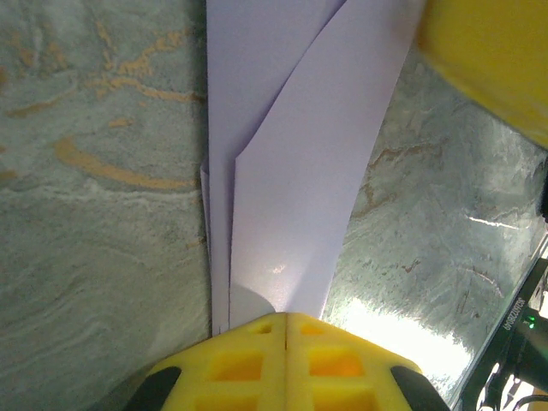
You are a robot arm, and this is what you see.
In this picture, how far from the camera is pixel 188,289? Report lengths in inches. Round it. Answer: The depth is 3 in.
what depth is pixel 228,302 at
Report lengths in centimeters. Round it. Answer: It's about 8 cm away.
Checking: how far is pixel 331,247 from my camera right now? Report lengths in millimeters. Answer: Maybe 100 mm.
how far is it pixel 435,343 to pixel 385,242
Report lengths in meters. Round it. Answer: About 0.10 m, straight-line.
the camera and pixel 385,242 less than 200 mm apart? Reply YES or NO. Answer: YES
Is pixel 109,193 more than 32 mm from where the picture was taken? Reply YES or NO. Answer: YES
